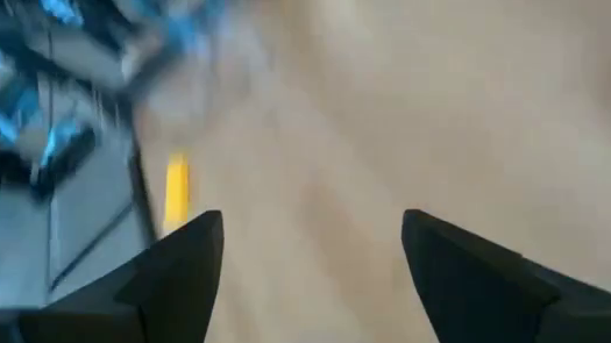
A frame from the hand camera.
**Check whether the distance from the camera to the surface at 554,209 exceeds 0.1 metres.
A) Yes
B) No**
A

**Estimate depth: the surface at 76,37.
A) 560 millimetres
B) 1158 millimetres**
A

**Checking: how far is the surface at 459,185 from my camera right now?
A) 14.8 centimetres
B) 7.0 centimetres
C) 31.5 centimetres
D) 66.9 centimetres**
C

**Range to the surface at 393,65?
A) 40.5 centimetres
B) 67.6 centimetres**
A

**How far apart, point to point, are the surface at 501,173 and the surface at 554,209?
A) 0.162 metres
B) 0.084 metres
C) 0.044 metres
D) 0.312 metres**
C

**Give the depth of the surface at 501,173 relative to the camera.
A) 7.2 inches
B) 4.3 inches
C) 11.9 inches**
C

